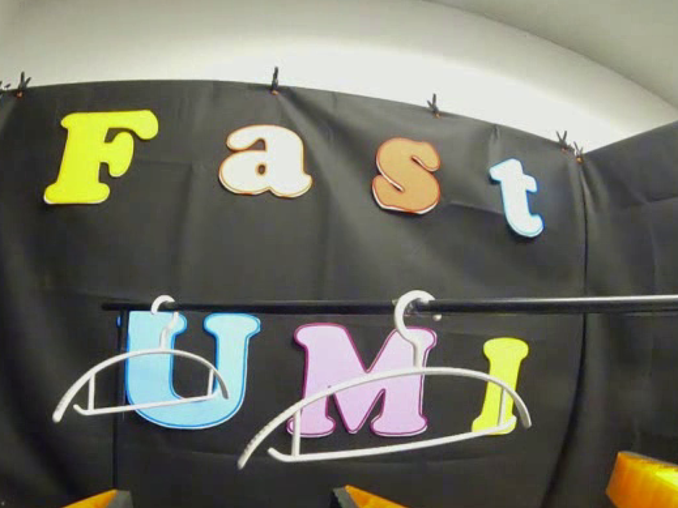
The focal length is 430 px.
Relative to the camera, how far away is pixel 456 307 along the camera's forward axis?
439mm

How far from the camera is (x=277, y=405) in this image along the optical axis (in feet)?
2.852

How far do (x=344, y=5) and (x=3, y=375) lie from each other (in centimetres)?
226.9

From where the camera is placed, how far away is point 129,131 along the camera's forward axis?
3.282ft

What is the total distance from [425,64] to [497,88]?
1.173 feet

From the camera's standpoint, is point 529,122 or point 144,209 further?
point 529,122

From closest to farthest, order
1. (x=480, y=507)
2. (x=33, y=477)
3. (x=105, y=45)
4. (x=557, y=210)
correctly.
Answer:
(x=33, y=477), (x=480, y=507), (x=557, y=210), (x=105, y=45)

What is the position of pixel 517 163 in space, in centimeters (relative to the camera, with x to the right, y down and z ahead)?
(59.4, -33.7, 124.4)

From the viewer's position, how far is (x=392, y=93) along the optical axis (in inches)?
54.44

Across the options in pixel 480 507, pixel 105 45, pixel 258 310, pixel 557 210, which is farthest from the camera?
pixel 105 45

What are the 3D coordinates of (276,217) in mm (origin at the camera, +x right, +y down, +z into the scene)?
(-155, -106, 1040)

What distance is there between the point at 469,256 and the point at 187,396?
84.2cm

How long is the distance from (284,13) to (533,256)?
1623mm

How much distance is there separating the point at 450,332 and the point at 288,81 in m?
0.982

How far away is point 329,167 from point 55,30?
5.704 feet

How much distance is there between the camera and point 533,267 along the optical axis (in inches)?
45.95

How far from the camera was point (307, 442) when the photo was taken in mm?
848

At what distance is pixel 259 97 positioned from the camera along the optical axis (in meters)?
1.160

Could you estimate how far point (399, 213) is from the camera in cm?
112.9

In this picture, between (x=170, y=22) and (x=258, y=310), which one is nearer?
(x=258, y=310)

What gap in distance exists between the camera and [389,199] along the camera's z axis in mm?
1131

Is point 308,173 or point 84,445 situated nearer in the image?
point 84,445

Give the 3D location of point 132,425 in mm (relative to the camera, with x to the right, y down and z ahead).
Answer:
(-446, 434, 770)
